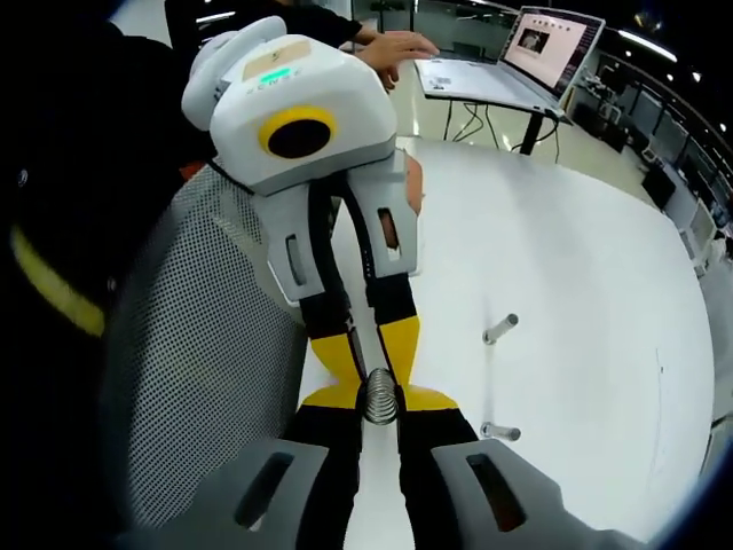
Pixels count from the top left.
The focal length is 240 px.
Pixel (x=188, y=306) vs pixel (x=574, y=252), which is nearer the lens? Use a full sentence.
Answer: Between pixel (x=188, y=306) and pixel (x=574, y=252), the one more in the foreground is pixel (x=188, y=306).
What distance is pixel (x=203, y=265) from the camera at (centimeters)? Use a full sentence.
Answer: The distance from the camera to pixel (x=203, y=265) is 17 cm.
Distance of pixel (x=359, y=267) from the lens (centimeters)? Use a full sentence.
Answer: The range from the camera to pixel (x=359, y=267) is 29 cm.
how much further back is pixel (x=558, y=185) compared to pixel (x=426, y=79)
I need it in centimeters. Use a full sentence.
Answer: In this image, pixel (x=558, y=185) is behind pixel (x=426, y=79) by roughly 5 cm.
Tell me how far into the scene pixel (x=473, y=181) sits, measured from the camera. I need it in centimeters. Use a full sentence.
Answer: The camera is separated from pixel (x=473, y=181) by 36 cm.
